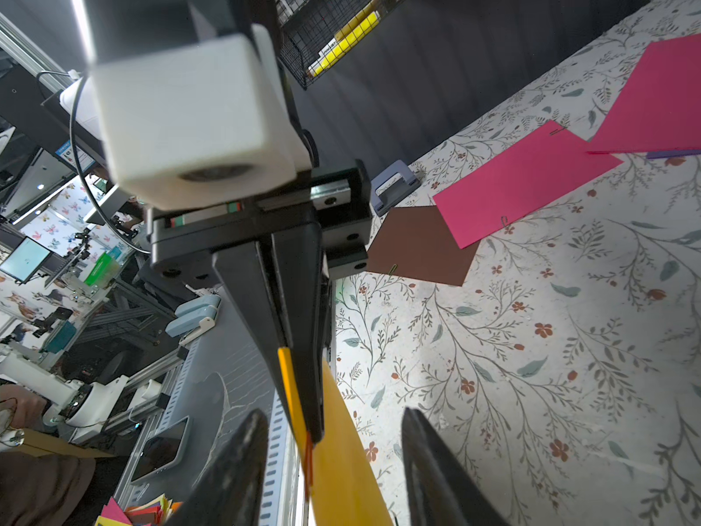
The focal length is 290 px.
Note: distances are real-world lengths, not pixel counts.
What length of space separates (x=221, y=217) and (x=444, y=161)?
57.2 cm

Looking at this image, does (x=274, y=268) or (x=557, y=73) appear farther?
(x=557, y=73)

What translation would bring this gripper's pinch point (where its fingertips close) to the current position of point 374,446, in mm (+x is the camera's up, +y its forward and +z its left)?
(-150, 253, -31)

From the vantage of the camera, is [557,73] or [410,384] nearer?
[410,384]

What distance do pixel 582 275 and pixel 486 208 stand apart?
0.17 meters

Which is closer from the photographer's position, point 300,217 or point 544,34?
point 300,217

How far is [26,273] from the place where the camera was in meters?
2.57

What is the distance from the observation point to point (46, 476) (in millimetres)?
714

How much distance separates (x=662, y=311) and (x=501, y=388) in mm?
148

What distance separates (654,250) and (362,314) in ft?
1.14

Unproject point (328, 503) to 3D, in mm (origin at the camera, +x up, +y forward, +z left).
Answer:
(-88, 117, 9)

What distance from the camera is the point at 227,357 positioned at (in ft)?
2.16

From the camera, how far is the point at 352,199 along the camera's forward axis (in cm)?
14.3

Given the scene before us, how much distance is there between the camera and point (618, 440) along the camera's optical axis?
241 millimetres

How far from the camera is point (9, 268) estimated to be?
2.51 metres

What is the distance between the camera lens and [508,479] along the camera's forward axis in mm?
265

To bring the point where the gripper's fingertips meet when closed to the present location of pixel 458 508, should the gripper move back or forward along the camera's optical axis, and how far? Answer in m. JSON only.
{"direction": "back", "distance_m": 0.035}

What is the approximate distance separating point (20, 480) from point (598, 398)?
114.7cm

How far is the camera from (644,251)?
30.7 cm

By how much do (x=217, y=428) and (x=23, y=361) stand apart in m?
0.64

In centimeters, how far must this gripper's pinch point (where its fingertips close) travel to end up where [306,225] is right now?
6.8

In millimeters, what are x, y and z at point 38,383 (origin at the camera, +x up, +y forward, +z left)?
(-302, 754, 836)

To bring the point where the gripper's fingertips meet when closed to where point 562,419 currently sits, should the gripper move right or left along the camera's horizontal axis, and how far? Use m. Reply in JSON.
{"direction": "right", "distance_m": 0.188}

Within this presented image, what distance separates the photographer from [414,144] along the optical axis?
704mm

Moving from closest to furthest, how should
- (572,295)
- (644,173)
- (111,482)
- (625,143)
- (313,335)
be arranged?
(313,335) → (572,295) → (644,173) → (625,143) → (111,482)

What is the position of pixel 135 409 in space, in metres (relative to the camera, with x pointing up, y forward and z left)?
(-0.346, 0.729, 0.548)

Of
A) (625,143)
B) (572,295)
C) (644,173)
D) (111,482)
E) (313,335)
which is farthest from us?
(111,482)
